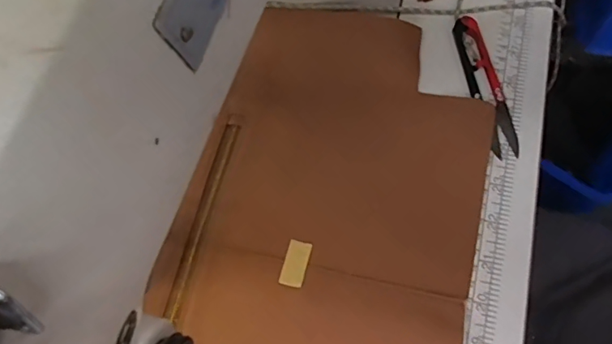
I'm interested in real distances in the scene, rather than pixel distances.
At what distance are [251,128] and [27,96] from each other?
0.732 feet

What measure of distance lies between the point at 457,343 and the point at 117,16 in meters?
0.244

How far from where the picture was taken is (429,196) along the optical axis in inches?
12.13

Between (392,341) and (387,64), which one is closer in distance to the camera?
(392,341)

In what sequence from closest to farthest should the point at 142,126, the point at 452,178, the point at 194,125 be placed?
the point at 142,126
the point at 194,125
the point at 452,178

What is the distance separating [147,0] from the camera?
128 millimetres

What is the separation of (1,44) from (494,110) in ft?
0.926

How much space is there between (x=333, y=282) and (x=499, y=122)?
153 mm

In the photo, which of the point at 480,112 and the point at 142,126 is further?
the point at 480,112

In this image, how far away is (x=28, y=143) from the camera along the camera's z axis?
106 millimetres

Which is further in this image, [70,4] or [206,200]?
[206,200]

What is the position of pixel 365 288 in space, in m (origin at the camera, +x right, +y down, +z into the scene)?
(0.036, 0.071, 0.288)

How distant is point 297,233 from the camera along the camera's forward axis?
0.303 m

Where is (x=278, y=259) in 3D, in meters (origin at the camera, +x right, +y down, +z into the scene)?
(-0.017, 0.054, 0.300)

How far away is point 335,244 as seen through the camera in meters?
0.299

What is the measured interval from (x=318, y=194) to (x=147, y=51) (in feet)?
0.632

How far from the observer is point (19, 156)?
0.105 meters

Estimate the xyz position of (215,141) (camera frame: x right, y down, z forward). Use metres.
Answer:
(-0.061, -0.021, 0.334)

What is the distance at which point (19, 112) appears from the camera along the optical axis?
0.346 ft

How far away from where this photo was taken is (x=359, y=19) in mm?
323

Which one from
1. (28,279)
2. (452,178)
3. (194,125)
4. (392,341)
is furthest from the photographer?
(452,178)

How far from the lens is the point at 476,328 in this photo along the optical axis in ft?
0.903

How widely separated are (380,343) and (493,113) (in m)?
0.167
